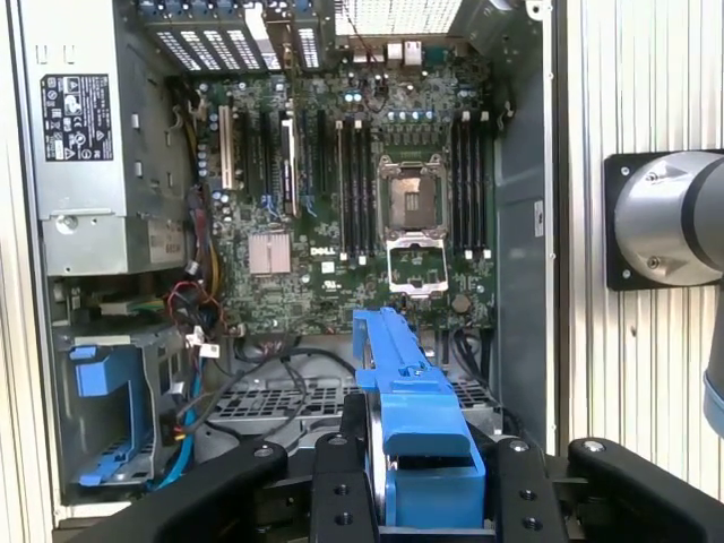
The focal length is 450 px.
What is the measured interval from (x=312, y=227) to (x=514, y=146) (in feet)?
0.738

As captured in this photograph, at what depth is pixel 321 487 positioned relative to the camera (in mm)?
95

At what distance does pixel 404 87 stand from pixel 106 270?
346 millimetres

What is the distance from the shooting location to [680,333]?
547mm

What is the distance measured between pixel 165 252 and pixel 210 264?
42 mm

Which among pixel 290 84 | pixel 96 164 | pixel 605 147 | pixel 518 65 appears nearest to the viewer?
pixel 96 164

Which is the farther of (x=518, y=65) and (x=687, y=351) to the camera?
(x=687, y=351)

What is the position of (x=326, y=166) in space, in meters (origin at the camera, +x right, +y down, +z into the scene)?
(-0.038, -0.121, 0.488)

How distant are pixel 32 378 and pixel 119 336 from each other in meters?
0.070

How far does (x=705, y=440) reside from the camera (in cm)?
55.3

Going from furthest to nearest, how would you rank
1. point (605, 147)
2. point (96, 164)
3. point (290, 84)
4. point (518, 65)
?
1. point (605, 147)
2. point (290, 84)
3. point (518, 65)
4. point (96, 164)

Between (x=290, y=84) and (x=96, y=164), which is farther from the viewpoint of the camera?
(x=290, y=84)

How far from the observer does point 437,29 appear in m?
0.442

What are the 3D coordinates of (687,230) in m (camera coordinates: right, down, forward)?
(0.320, -0.047, 0.435)

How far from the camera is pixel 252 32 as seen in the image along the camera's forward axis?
0.393 meters

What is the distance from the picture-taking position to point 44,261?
0.345 meters

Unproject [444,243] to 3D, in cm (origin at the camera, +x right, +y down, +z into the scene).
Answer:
(9.2, -3.8, 49.8)

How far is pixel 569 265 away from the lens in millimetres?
355

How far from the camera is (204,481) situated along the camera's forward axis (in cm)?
9.7

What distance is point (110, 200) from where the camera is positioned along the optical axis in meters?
0.340

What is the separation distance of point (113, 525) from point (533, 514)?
79 millimetres

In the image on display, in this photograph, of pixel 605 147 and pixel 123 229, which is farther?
pixel 605 147

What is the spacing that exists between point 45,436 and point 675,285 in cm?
65.9
